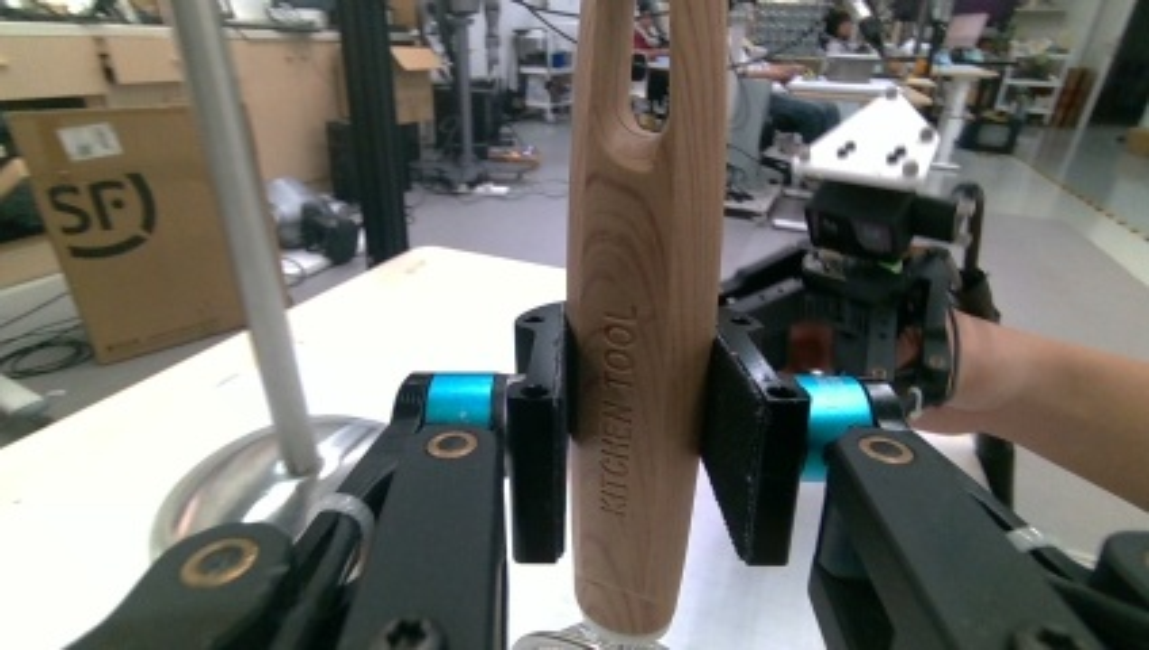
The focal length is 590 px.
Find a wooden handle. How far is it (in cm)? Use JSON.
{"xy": [649, 180], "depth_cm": 8.4}
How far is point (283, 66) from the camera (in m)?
2.78
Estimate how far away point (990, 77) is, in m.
4.93
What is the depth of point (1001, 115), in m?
5.07
